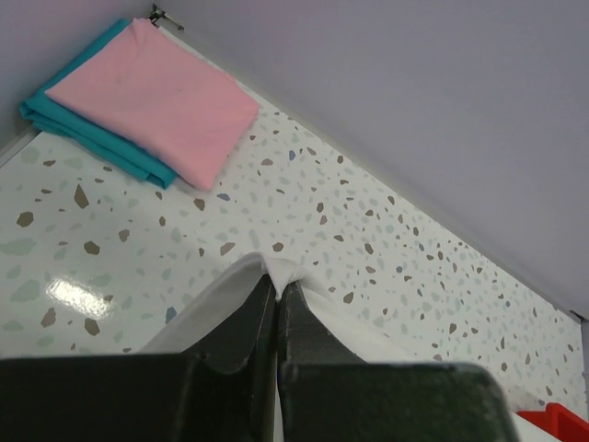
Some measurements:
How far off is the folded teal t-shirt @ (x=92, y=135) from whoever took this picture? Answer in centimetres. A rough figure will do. 45 cm
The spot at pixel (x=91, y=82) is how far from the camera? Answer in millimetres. 461 mm
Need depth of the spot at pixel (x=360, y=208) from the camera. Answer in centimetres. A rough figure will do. 65 cm
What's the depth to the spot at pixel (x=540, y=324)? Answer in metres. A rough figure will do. 0.78 m
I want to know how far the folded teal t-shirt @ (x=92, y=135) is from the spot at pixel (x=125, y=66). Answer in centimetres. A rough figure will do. 12 cm
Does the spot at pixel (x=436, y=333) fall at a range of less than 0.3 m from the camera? nope
